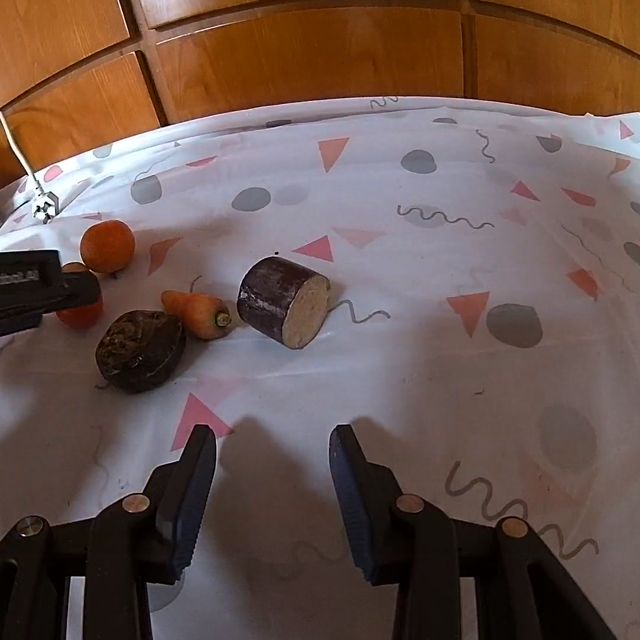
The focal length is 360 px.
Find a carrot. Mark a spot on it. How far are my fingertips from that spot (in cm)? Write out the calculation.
Where the fingertips would meet: at (274, 437), depth ≈ 12.9 cm
Carrot: at (205, 315), depth ≈ 16.4 cm
Forward = object depth - fingertip depth = 16.4 - 12.9 = 3.5 cm
Right of the fingertips ≈ -3.1 cm
Down from the fingertips ≈ -4.6 cm
Straight-line distance = √(forward² + right² + down²) = √(3.5² + (-3.1)² + (-4.6)²) = 6.6 cm
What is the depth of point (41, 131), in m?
0.386
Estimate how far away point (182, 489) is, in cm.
8.2
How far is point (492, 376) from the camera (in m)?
0.132
